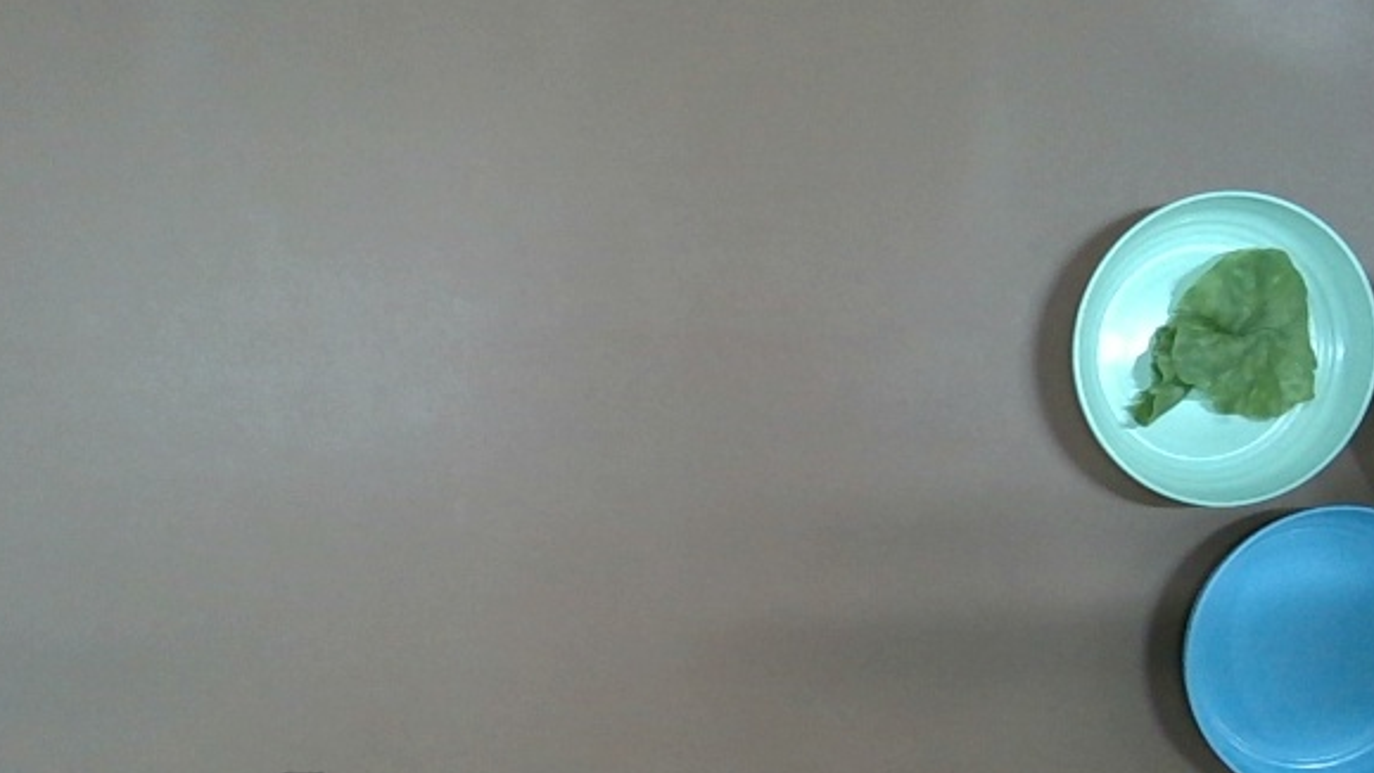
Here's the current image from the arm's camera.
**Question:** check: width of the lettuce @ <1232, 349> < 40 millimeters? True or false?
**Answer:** false

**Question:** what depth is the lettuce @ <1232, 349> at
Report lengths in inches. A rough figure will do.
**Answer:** ~23 inches

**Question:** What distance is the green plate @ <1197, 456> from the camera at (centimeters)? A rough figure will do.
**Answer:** ~60 centimeters

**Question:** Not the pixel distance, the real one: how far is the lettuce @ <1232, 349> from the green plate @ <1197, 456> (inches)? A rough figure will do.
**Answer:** ~3 inches

